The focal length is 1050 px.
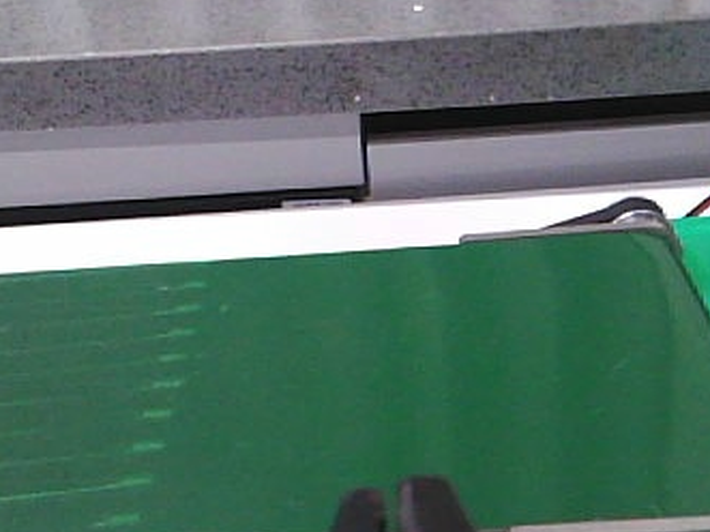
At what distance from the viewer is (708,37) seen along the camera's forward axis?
1.726 feet

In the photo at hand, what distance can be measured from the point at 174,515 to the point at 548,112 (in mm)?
362

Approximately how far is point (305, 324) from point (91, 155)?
10.67 inches

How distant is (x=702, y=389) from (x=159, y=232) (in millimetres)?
343

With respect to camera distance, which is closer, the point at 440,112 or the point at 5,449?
the point at 5,449

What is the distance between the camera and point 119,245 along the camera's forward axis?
1.849 ft

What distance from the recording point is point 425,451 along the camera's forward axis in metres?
0.288

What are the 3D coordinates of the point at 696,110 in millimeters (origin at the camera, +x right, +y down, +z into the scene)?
(184, -84, 566)

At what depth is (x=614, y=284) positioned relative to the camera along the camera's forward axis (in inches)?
14.06

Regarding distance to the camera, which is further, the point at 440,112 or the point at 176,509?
the point at 440,112

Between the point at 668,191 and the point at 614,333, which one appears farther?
the point at 668,191

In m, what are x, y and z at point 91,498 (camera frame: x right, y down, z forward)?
(-0.070, 0.062, 0.284)

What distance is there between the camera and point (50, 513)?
28.0 centimetres

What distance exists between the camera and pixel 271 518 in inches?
10.69

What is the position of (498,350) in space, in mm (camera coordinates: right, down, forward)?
(45, 26, 328)

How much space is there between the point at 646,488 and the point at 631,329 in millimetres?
75

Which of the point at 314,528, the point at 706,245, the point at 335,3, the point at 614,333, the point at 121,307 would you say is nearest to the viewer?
the point at 314,528

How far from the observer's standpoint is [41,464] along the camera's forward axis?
298 millimetres

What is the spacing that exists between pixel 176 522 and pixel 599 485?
0.358 feet

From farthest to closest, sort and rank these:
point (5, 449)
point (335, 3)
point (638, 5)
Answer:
point (335, 3), point (638, 5), point (5, 449)

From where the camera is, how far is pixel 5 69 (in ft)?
1.772

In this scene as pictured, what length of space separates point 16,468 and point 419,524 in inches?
8.77

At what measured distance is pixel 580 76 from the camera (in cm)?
53.7
